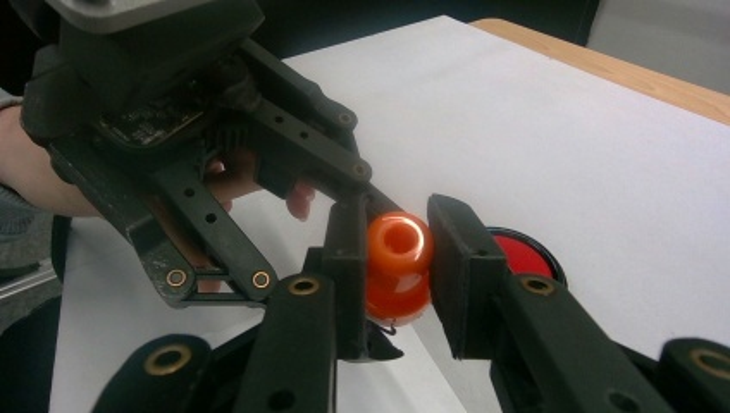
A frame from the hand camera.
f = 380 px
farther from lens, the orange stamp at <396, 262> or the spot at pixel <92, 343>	The spot at pixel <92, 343>
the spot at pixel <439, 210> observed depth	9.5 cm
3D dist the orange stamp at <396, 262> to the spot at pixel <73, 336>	22.0 cm
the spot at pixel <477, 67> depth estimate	41.8 cm
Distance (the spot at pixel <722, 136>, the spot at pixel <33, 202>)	45.3 cm
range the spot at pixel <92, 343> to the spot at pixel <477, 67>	42.0 cm
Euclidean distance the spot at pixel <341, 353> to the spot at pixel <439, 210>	4.2 cm
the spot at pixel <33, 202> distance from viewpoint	15.8 cm
